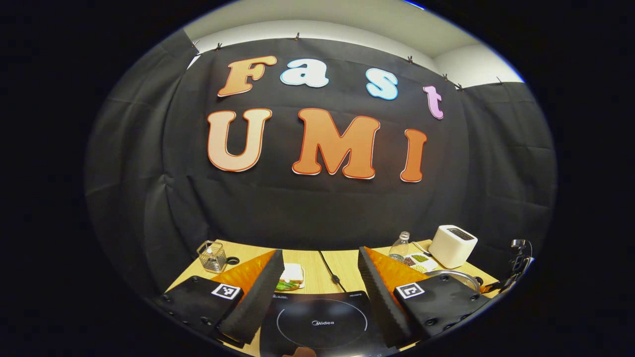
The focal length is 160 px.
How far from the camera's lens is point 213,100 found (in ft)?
1.811

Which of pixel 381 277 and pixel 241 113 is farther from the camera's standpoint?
pixel 241 113

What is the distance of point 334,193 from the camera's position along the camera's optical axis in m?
0.642

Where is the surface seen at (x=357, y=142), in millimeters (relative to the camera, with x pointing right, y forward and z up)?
(163, 624, 172)

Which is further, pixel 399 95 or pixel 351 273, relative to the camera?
pixel 399 95

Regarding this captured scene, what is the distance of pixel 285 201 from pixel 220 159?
0.354 meters

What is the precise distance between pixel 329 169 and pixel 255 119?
393 millimetres

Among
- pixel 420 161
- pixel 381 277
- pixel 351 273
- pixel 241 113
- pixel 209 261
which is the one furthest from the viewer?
pixel 420 161

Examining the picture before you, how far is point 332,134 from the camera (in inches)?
23.99

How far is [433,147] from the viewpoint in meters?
0.683

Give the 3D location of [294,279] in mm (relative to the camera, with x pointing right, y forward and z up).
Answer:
(-73, 393, -352)

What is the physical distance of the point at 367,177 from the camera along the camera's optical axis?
2.140 feet

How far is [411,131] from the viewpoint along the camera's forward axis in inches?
25.59

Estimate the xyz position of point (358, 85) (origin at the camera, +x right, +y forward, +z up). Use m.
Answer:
(0.191, 0.610, 0.503)

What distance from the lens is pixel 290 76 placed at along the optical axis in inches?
22.76

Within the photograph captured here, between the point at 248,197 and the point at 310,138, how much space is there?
37.7cm

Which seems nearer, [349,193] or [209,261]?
[209,261]

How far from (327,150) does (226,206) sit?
52.0 centimetres

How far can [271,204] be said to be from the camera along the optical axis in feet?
2.064

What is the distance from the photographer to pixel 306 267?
50.6cm

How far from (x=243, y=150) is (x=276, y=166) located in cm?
16.3

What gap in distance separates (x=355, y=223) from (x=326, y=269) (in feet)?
0.898

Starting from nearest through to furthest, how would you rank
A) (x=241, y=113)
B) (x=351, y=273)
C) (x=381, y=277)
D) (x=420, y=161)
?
(x=381, y=277)
(x=351, y=273)
(x=241, y=113)
(x=420, y=161)
